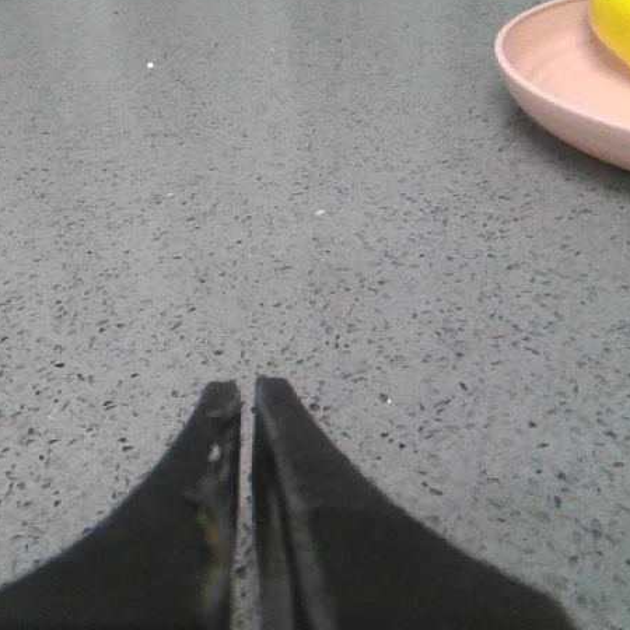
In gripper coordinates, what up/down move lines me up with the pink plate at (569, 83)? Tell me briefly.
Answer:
Move the gripper 3.9 cm up.
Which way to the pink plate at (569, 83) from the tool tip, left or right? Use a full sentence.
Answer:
In the photo, the pink plate is found to the right of the gripper.
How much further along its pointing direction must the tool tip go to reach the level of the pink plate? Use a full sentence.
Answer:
The axial distance from the jaws to the pink plate is 21.7 cm.
